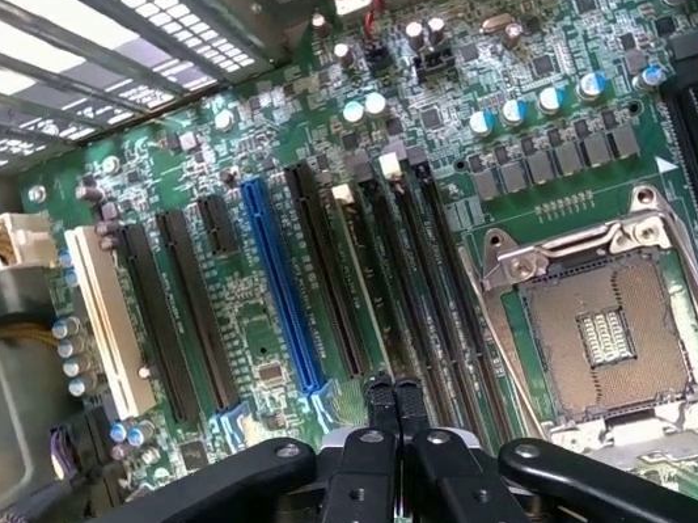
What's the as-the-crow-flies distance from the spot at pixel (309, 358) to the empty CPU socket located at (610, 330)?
11.7 cm
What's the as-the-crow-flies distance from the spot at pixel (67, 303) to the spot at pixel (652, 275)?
25.2 cm
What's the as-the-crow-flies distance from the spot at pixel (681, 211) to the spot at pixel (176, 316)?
20.9 cm
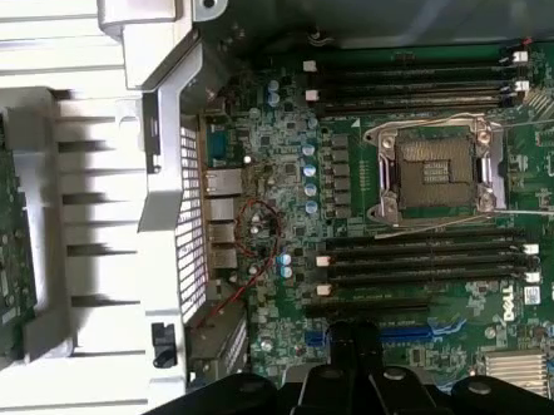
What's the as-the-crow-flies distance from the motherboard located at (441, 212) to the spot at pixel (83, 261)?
27.5 cm
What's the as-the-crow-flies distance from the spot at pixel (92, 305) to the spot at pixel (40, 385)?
7.4 cm
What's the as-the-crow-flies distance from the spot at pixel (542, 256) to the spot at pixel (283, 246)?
19.0 cm
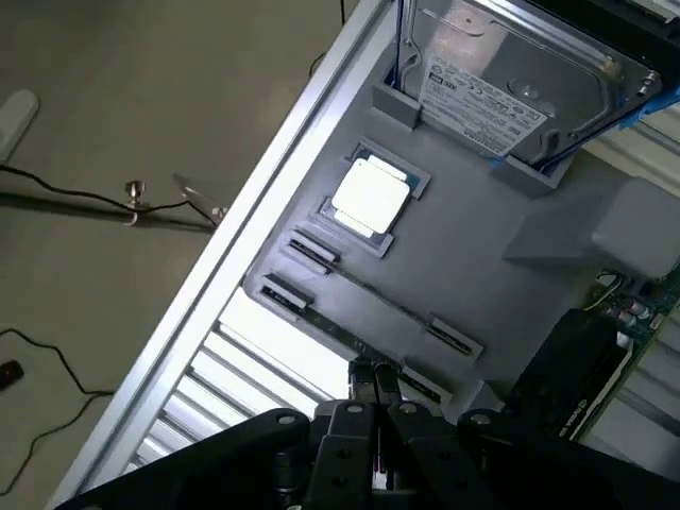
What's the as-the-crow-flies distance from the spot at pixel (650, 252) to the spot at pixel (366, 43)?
24.2 cm
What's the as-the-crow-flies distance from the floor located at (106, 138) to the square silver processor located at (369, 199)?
121.9 cm
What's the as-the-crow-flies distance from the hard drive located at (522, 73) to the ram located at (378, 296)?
15.2 cm
